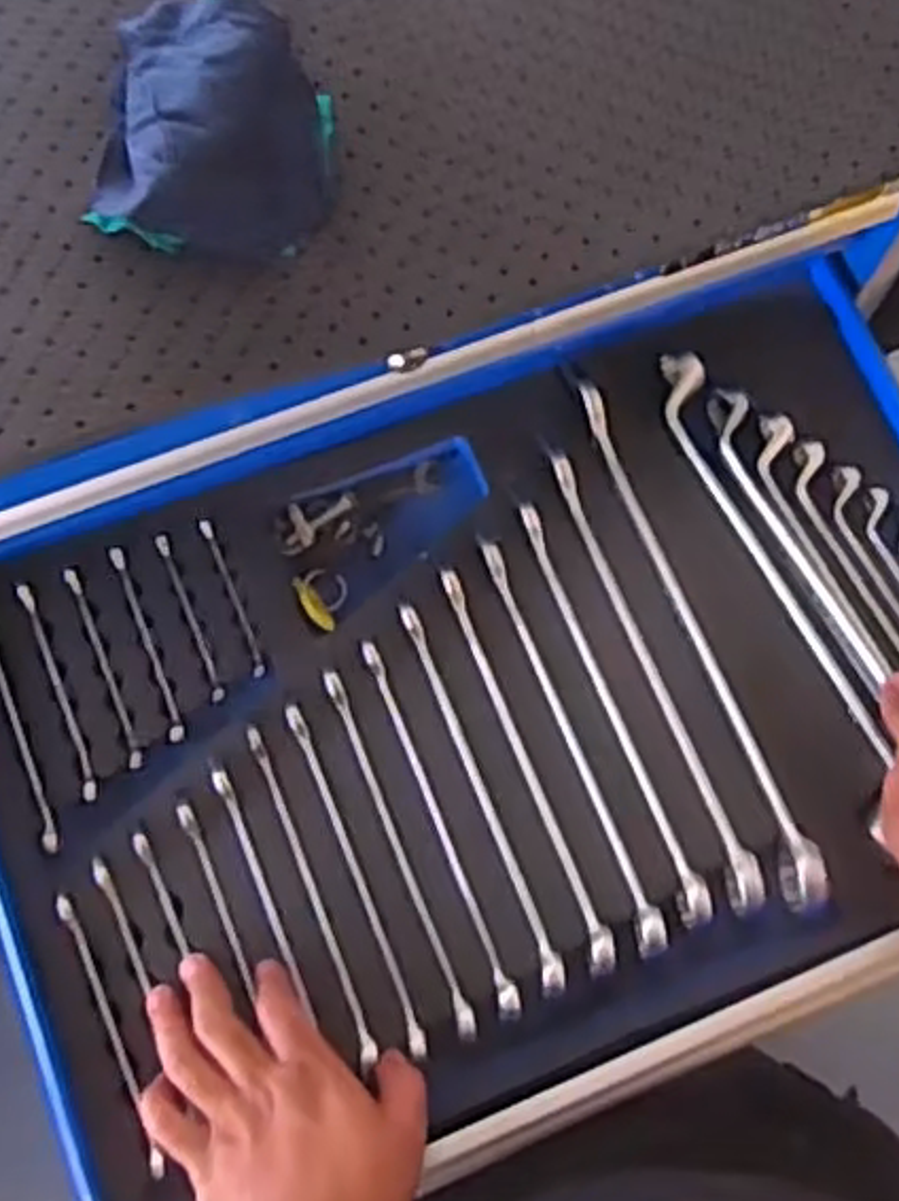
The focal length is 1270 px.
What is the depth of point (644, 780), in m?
0.702
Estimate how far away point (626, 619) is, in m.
0.706
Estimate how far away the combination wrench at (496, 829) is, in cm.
69.6
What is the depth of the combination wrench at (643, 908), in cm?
70.4
